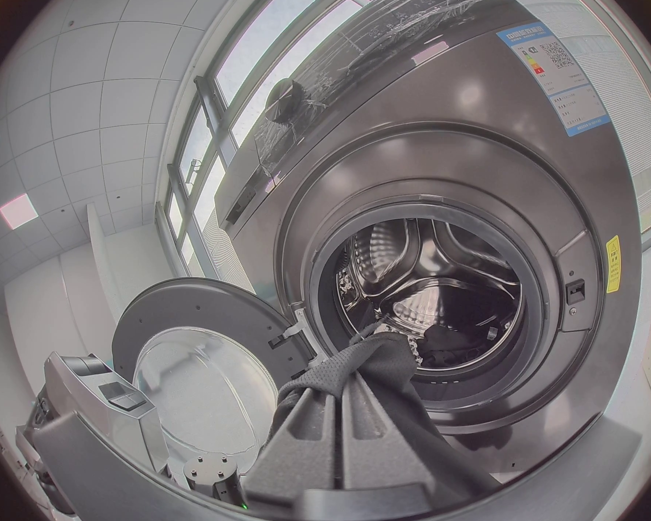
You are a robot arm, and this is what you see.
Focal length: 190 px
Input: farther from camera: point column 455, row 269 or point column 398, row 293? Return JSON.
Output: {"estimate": "point column 398, row 293"}
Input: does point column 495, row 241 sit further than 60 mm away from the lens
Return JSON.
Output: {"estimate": true}
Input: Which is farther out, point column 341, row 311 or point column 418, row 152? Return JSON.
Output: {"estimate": "point column 341, row 311"}
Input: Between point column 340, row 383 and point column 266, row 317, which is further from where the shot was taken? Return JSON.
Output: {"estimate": "point column 266, row 317"}
